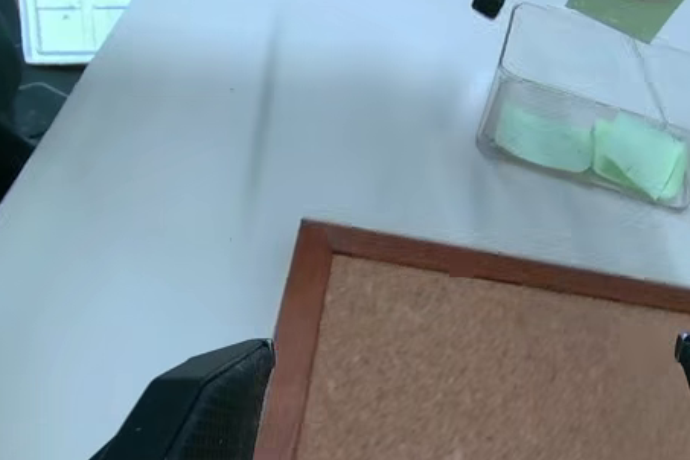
The estimated length of the green note located at x=549, y=142 is 67 millimetres.
